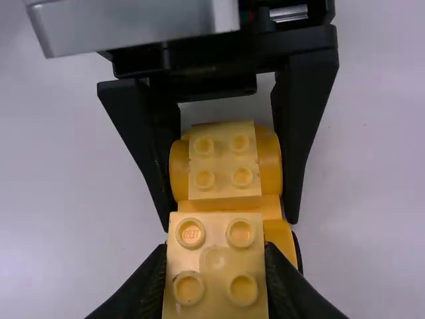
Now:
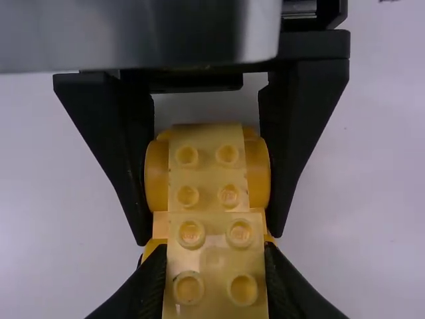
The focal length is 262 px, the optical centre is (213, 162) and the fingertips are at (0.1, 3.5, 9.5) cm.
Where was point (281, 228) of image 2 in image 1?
[296, 214]
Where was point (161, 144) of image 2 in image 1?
[184, 142]
